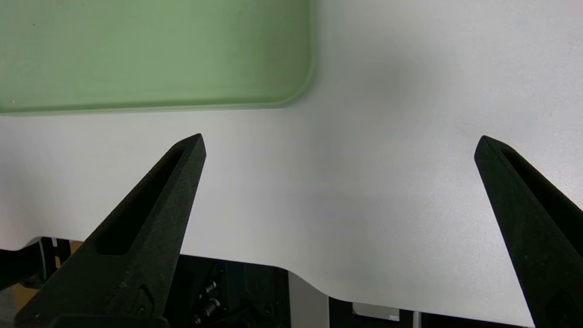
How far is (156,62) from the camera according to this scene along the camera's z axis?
0.318m

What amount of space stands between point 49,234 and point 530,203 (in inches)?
18.94

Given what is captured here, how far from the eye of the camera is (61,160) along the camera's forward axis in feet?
1.272

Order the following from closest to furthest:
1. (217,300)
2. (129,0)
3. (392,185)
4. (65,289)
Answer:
(65,289), (392,185), (129,0), (217,300)

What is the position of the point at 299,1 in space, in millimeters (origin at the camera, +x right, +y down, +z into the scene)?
(6, -120, 263)

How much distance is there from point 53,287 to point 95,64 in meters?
0.329

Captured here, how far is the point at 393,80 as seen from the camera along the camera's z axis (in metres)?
0.251

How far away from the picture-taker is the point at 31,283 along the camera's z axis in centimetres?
60.7

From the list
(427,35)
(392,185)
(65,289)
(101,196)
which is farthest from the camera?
(101,196)

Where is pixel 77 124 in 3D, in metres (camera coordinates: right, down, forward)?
(-0.216, -0.040, 0.368)

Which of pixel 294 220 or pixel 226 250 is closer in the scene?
pixel 294 220

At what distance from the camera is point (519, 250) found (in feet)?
0.292

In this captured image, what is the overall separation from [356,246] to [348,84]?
0.424 ft

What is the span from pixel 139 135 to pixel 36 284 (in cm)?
45.0

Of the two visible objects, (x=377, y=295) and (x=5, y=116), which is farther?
(x=5, y=116)

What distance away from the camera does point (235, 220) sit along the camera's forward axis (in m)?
0.324

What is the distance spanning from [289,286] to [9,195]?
348 mm

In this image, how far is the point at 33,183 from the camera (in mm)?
411

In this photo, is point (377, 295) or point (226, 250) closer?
point (377, 295)

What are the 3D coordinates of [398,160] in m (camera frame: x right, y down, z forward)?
(0.080, -0.002, 0.261)

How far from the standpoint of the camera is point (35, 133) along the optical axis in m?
0.393

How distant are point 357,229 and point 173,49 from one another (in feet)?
0.711

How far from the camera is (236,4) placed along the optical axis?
281 millimetres
